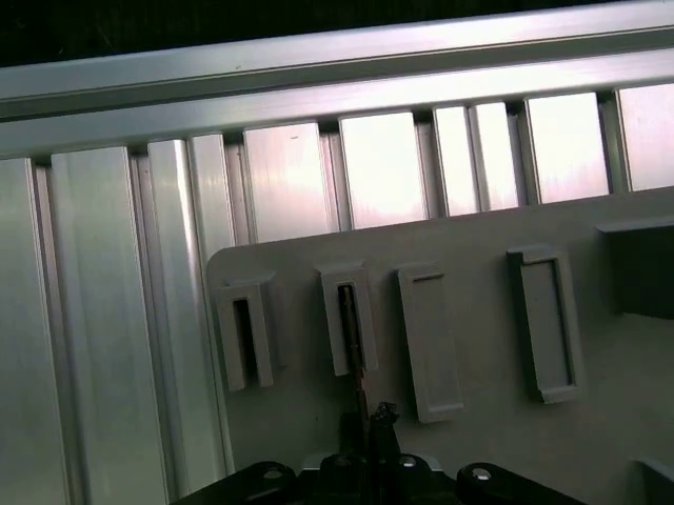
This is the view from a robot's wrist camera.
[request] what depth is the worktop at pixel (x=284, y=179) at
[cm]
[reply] ~17.2 cm
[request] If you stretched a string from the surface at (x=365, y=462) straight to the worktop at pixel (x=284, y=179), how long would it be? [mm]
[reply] ~109 mm
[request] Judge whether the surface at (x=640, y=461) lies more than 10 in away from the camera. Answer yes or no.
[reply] No
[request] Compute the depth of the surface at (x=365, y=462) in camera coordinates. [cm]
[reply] ~11.7 cm
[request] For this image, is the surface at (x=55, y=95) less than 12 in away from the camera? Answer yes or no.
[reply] Yes
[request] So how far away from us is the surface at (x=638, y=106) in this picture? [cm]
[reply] ~17.6 cm
